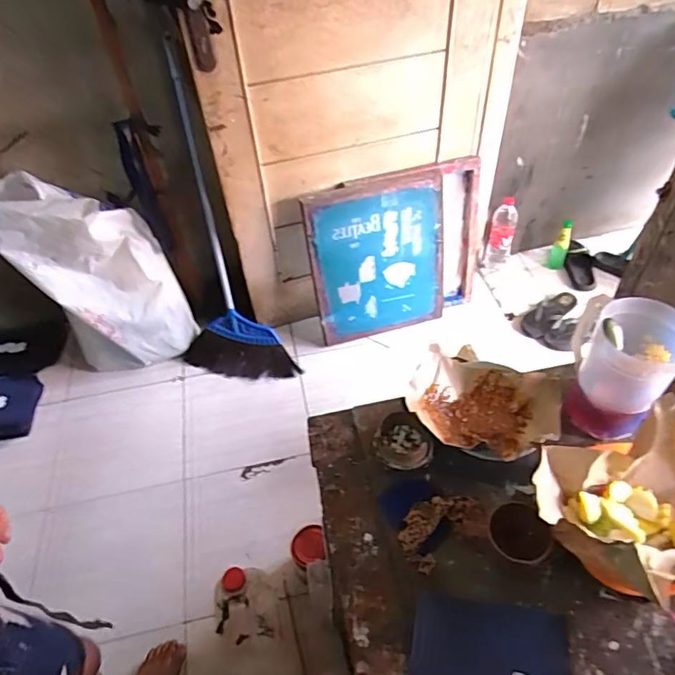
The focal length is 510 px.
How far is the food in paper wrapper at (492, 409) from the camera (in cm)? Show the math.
Edge pixels: (405, 393), (560, 433)
Physical span ≈ 27.0 cm
Apparent span = sqrt((560 - 405)^2 + (433 - 393)^2) = 160 px
Distance from the camera = focal length * physical span / apparent span = 510 * 27.0 / 160 = 86.1 cm
